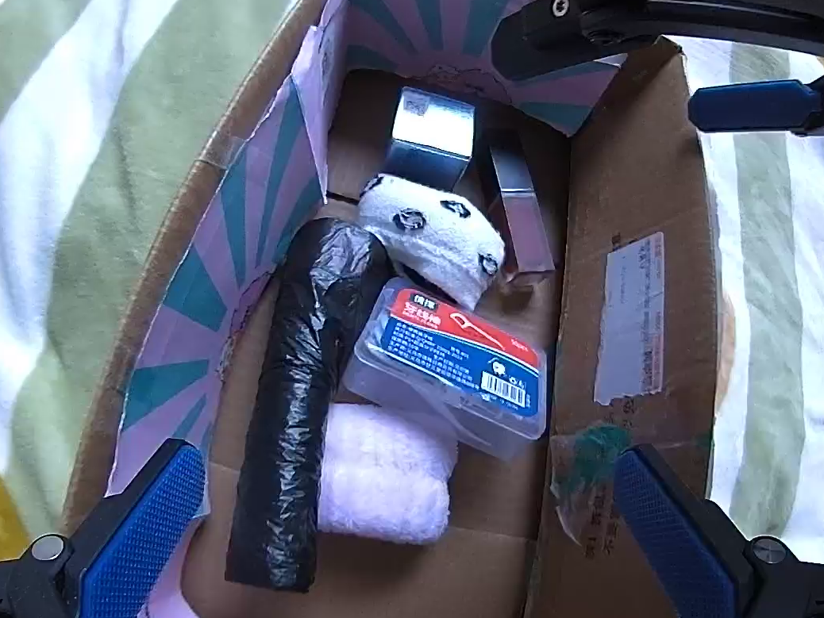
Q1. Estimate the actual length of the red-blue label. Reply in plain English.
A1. Best guess, 6.7 centimetres.

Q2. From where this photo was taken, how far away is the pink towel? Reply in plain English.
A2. Its depth is about 17.3 centimetres.

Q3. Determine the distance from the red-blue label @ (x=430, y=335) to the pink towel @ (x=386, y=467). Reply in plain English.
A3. roughly 5.3 centimetres

